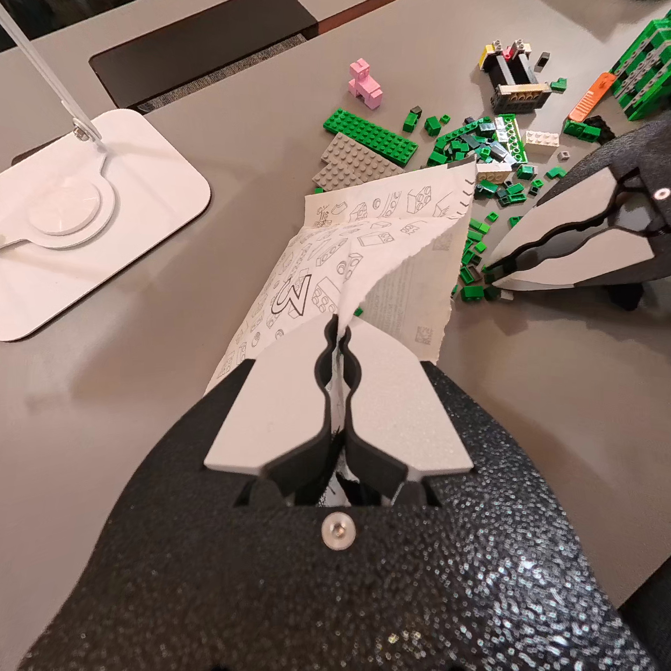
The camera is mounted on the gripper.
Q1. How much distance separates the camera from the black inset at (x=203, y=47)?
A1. Close to 32.8 centimeters.

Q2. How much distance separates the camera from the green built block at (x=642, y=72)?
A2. Close to 28.2 centimeters.

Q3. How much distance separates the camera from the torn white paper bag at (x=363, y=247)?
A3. Close to 15.1 centimeters.

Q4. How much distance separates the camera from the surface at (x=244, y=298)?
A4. Close to 24.7 centimeters.

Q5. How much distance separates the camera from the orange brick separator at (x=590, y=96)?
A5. Close to 30.2 centimeters.

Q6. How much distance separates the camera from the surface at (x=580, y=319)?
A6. Close to 24.2 centimeters.

